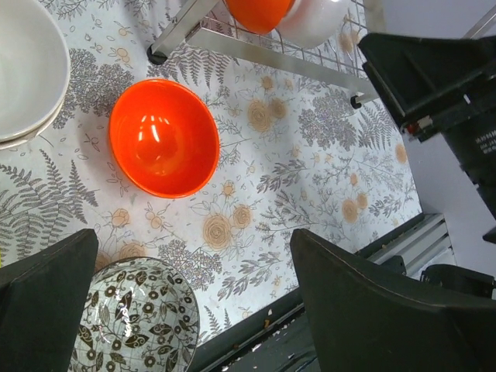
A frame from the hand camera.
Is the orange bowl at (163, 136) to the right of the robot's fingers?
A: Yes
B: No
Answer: B
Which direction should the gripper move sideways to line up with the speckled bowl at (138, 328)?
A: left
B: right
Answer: A
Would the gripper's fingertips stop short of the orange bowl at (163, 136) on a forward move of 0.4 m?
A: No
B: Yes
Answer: A
